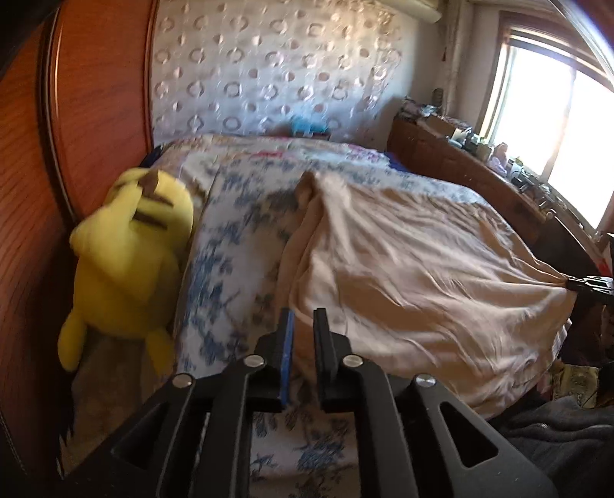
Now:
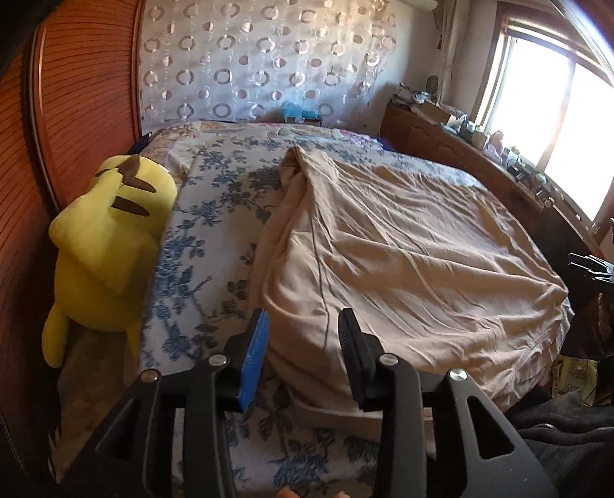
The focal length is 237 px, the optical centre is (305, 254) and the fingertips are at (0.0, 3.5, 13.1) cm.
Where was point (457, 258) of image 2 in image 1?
[458, 273]
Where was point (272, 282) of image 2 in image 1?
[297, 297]
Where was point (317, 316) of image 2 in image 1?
[337, 325]
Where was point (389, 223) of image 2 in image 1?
[397, 242]
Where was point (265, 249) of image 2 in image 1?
[288, 267]
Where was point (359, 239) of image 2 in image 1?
[371, 256]
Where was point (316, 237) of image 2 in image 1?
[333, 256]
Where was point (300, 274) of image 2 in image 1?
[321, 289]
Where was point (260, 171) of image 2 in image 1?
[278, 193]
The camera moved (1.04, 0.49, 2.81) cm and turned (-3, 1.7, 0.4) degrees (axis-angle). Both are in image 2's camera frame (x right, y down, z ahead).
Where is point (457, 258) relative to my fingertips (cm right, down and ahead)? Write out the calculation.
Same point in image 1: (458, 273)
Lens distortion: too large to triangulate
Estimated depth ~ 22.5 cm
Right of the camera ~ 17.0 cm
Down from the camera ~ 0.4 cm
Offset = (right, down, depth) - fingertips = (17.0, 0.4, 22.5) - (0.0, 3.5, 13.1) = (17.0, -3.1, 9.4) cm
Between the fingers? no
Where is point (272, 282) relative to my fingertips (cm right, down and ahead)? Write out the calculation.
Same point in image 1: (297, 297)
Lens distortion: small
With the camera's turn undone = (297, 297) rotated by (3, -1.7, -0.4) degrees = (290, 284)
Shift in x = 290 - 272 = 18 px
Pixels from centre = 290 - 305 = -15 px
Depth = (focal length * move right - pixels from centre * move ahead) / shift = (237 * 1.04 - (-15) * 2.81) / 18 = (246.48 - (-42.15)) / 18 = 288.63 / 18 = 16.0 cm
Right of the camera = (x - centre x) * depth / focal length = (272 - 305) * 16.0 / 237 = -2.2 cm
Down from the camera = (y - centre y) * depth / focal length = (282 - 254) * 16.0 / 237 = 1.9 cm
Offset = (right, down, depth) - fingertips = (-2.2, 1.9, 16.0) - (0.0, 3.5, 13.1) = (-2.2, -1.6, 2.9) cm
Between the fingers? no
